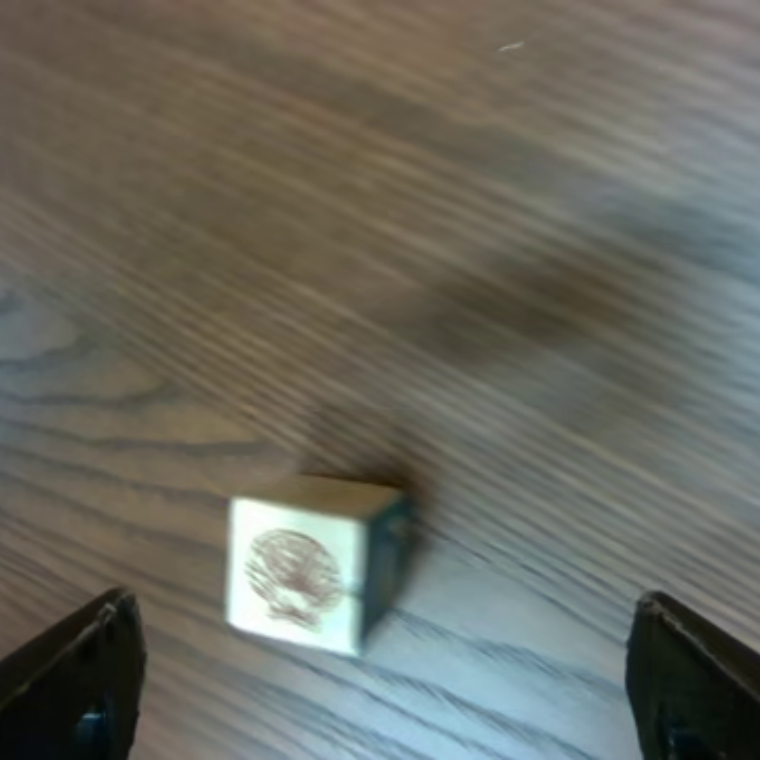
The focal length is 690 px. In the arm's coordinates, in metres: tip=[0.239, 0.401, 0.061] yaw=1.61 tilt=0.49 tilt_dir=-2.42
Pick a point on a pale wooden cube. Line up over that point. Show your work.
Pale wooden cube: at (315, 526)
Where the gripper would land: (477, 510)
Error right in the image: about -0.028 m
Error up in the image: about 0.001 m
Image right, in the arm's axes = (cos(yaw), sin(yaw)) = (cos(1.61), sin(1.61)) = (-0.039, 0.999)
Image up, in the arm's axes = (-sin(yaw), cos(yaw)) = (-0.999, -0.039)
Move = error right * image right + error up * image up = -0.028 * (-0.039, 0.999) + 0.001 * (-0.999, -0.039) = (0.000, -0.028) m
Goal = tip + move = (0.239, 0.401) + (0.000, -0.028) = (0.239, 0.373) m
Length of the move = sqrt(0.000^2 + (-0.028)^2) = 0.028 m
Already lined up (within 0.02 m)? 0.028 >= 0.02, so no
